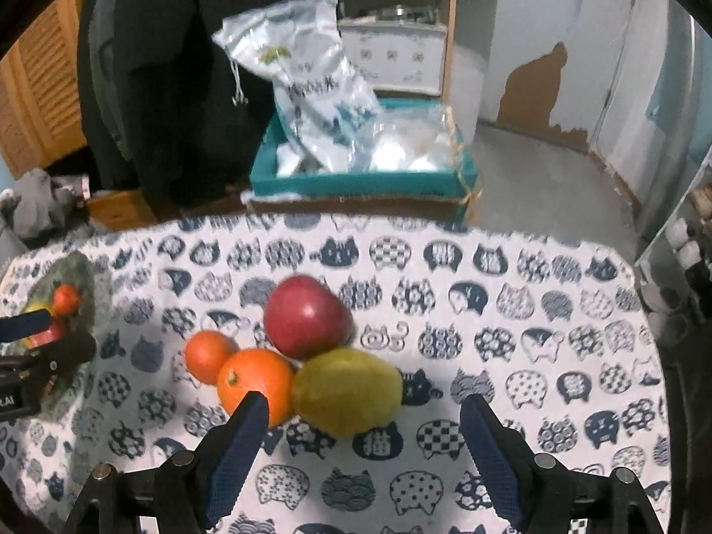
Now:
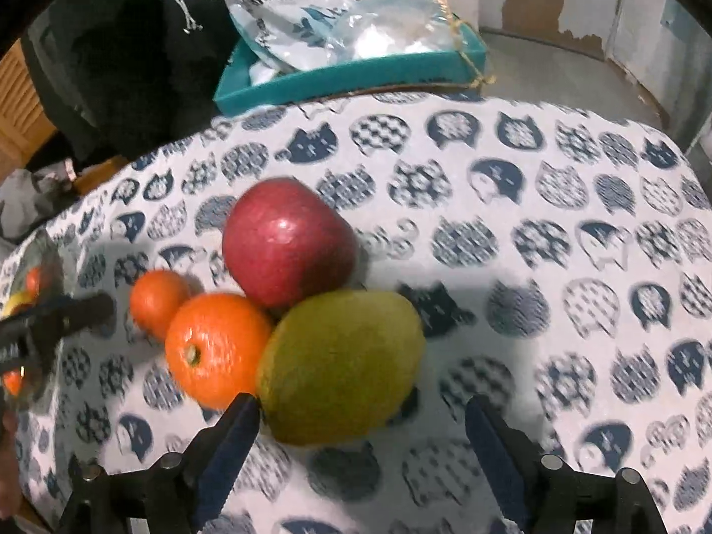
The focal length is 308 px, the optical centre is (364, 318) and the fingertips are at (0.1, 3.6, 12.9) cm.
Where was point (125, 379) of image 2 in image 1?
[167, 409]
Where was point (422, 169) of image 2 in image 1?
[417, 286]
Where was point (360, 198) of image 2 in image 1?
[371, 303]
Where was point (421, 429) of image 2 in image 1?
[403, 462]
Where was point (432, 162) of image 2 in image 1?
[425, 281]
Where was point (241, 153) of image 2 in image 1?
[283, 247]
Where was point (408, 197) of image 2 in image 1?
[405, 306]
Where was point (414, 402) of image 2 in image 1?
[400, 446]
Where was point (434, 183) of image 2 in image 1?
[424, 297]
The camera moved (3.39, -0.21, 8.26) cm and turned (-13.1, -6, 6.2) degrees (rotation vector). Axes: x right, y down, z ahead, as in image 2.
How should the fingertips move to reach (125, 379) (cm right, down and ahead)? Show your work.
Same point in image 1: (167, 409)
Lens distortion: too large to triangulate
Estimated depth ≈ 17.8 cm
Right of the camera ≈ -18.1 cm
Down from the camera ≈ 4.6 cm
From the fingertips = (right, down, depth) − fingertips = (-18.1, 4.6, 17.8) − (0.1, 3.6, 12.9) = (-18.2, 1.0, 4.9) cm
Would closing now pinch that exact spot? no
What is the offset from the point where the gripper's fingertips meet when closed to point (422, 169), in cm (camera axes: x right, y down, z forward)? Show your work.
Same point in image 1: (417, 286)
Lens distortion: too large to triangulate
Estimated depth ≈ 18.7 cm
Right of the camera ≈ 3.9 cm
Down from the camera ≈ -10.0 cm
From the fingertips = (right, down, depth) − fingertips = (3.9, -10.0, 18.7) − (0.1, 3.6, 12.9) = (3.8, -13.6, 5.8) cm
Would closing now pinch that exact spot? no
